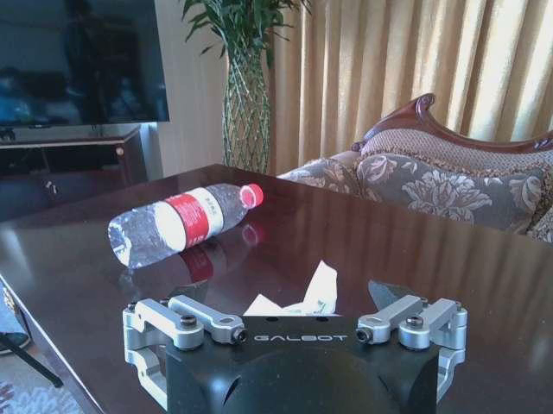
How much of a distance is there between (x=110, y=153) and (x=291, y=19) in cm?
154.1

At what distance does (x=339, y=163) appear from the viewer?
1.56m

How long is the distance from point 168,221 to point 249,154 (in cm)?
192.7

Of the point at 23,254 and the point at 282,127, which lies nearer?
the point at 23,254

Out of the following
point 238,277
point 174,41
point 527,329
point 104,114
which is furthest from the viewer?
point 174,41

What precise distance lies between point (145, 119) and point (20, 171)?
0.80 metres

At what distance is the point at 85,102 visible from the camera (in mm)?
2064

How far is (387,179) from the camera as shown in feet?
4.63

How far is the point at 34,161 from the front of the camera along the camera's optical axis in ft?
6.64

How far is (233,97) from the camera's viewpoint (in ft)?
6.69

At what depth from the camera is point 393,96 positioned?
2.13m

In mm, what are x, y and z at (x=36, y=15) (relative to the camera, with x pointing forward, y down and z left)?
(1837, -1065, 1295)

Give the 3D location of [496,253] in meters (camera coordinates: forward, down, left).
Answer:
(0.378, 0.049, -0.252)

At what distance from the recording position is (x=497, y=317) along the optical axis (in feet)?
0.93

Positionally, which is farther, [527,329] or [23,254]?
[23,254]

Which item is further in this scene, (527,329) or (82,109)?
(82,109)

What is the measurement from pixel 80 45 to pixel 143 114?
49.9 centimetres

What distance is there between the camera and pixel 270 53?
6.672ft

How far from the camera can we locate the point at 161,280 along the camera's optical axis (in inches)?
13.93

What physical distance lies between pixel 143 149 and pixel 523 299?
8.859 ft

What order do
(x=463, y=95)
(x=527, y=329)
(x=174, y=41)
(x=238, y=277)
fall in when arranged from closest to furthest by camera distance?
1. (x=527, y=329)
2. (x=238, y=277)
3. (x=463, y=95)
4. (x=174, y=41)

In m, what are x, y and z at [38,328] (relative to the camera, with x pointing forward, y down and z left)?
(0.295, 0.105, 0.206)

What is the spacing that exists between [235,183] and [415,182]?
96.8 cm
